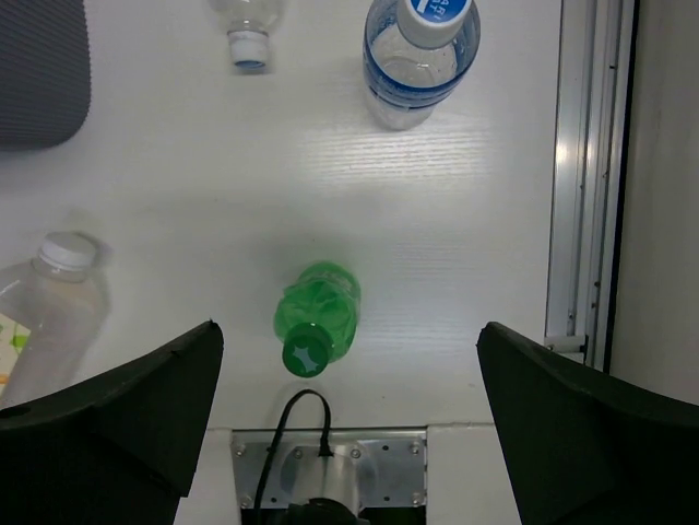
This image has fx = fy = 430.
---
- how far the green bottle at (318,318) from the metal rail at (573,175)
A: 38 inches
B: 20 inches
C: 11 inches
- C
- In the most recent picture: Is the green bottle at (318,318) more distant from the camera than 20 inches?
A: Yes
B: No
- B
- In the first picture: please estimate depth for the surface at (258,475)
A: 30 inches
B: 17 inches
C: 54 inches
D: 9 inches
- B
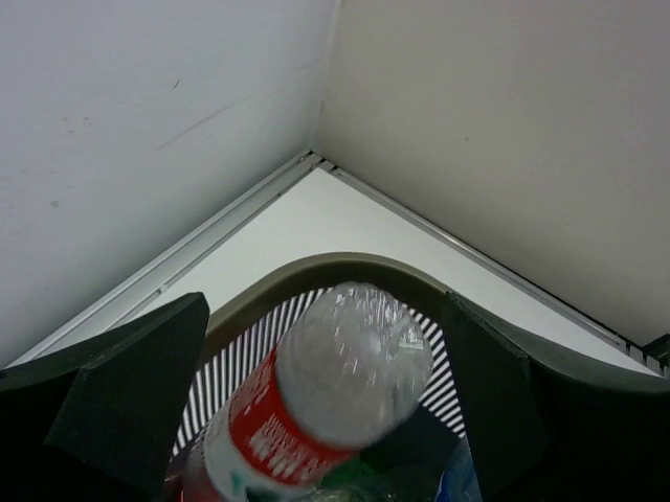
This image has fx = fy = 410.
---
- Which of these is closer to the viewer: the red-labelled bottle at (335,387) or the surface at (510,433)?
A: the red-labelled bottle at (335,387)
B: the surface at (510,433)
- B
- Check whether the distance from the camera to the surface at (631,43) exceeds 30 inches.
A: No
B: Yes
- A
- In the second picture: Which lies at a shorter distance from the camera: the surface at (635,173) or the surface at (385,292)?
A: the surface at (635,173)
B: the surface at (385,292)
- B
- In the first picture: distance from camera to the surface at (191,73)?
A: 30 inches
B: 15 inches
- B
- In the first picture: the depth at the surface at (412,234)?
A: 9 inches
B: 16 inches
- B
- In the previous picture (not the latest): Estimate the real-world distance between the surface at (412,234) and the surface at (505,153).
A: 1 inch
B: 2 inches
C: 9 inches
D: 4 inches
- D
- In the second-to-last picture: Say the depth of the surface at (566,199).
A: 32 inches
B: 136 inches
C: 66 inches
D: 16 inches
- D
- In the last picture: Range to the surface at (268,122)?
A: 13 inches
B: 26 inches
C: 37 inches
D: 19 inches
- B
